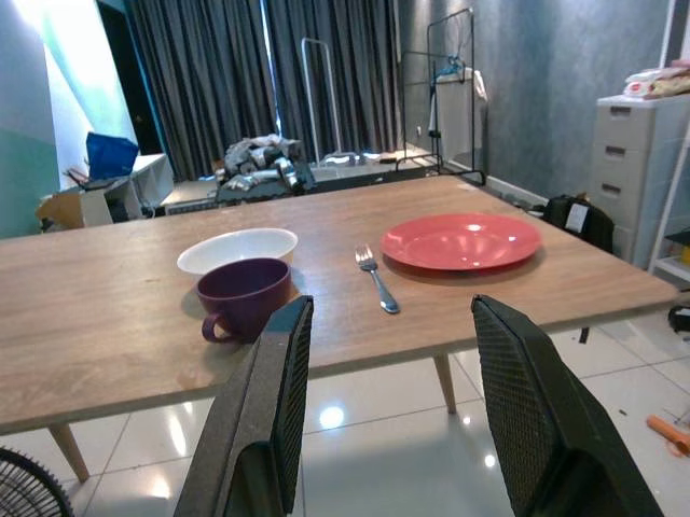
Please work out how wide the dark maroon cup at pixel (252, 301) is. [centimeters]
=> 8.3 centimeters
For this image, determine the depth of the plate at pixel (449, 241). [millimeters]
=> 630 millimeters
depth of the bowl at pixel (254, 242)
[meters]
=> 0.659 meters
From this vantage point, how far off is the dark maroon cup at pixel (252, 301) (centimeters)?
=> 40.7 centimeters
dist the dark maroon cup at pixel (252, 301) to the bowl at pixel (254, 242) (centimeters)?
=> 26.3 centimeters
